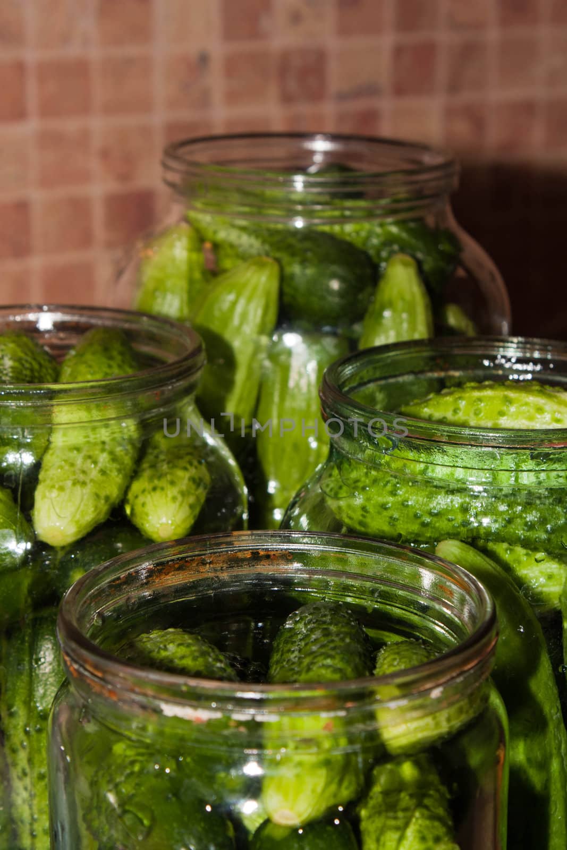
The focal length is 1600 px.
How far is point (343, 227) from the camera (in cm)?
47.6
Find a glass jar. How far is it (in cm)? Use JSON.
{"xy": [319, 270], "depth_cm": 45.4}
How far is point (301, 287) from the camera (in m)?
0.455
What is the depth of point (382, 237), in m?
0.478
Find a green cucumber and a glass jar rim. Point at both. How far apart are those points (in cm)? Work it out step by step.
Green cucumber: pixel (318, 733), depth ≈ 27.8 cm
Glass jar rim: pixel (240, 690), depth ≈ 27.5 cm
Gap across the image ≈ 1.6 cm
Depth gap = 27.8 − 27.5 = 0.3 cm
Distance = √(gap across the image² + depth gap²) = √(1.6² + 0.3²) = 1.6 cm
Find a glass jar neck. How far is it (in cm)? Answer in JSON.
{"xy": [276, 573], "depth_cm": 33.6}
